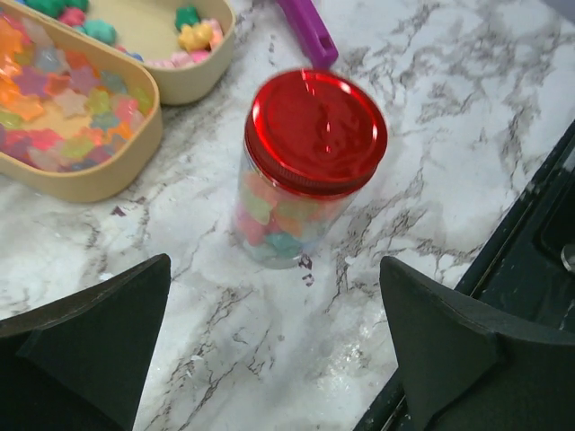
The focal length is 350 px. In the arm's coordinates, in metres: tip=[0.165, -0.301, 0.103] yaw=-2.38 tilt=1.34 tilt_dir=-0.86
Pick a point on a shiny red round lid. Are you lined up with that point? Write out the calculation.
Shiny red round lid: pixel (316, 132)
Spot straight below the gripper: (251, 311)
Error right in the picture ~ 0.013 m
Error up in the picture ~ 0.051 m
Picture right, in the arm's axes = (cos(yaw), sin(yaw)) = (cos(-2.38), sin(-2.38)) = (-0.724, -0.690)
Picture up, in the arm's axes = (-sin(yaw), cos(yaw)) = (0.690, -0.724)
Move = error right * picture right + error up * picture up = 0.013 * (-0.724, -0.690) + 0.051 * (0.690, -0.724) = (0.026, -0.046) m
New position = tip + move = (0.165, -0.301) + (0.026, -0.046) = (0.191, -0.347) m
Distance to move = sqrt(0.026**2 + (-0.046)**2) = 0.053 m
Lined up (within 0.02 m)? 0.053 >= 0.02, so no
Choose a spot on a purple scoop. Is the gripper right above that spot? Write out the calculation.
Purple scoop: pixel (302, 15)
Spot straight below the gripper: (251, 311)
Error right in the picture ~ 0.031 m
Error up in the picture ~ 0.259 m
Picture right, in the arm's axes = (cos(yaw), sin(yaw)) = (cos(-2.38), sin(-2.38)) = (-0.724, -0.690)
Picture up, in the arm's axes = (-sin(yaw), cos(yaw)) = (0.690, -0.724)
Move = error right * picture right + error up * picture up = 0.031 * (-0.724, -0.690) + 0.259 * (0.690, -0.724) = (0.156, -0.209) m
New position = tip + move = (0.165, -0.301) + (0.156, -0.209) = (0.321, -0.510) m
Distance to move = sqrt(0.156**2 + (-0.209)**2) = 0.261 m
Lined up (within 0.02 m)? 0.261 >= 0.02, so no
